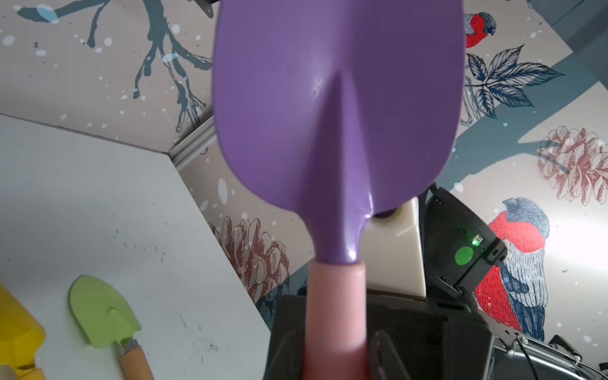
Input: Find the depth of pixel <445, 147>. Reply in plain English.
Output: In this image, the depth of pixel <445, 147> is roughly 85 mm.
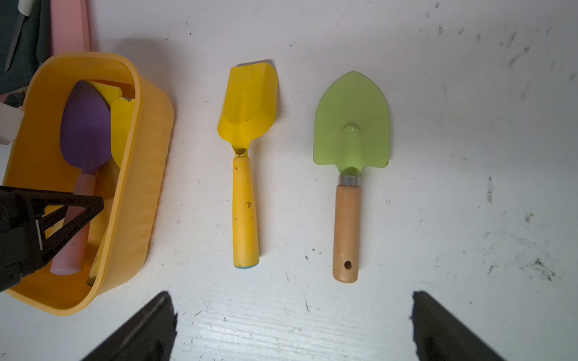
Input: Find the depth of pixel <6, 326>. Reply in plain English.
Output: In this image, the depth of pixel <6, 326> is roughly 328 mm.
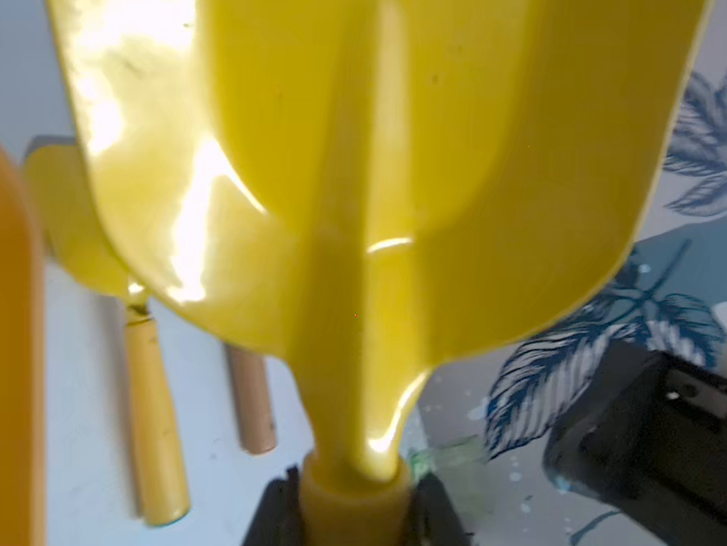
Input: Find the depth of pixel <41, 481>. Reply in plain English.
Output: In this image, the depth of pixel <41, 481> is roughly 207 mm.
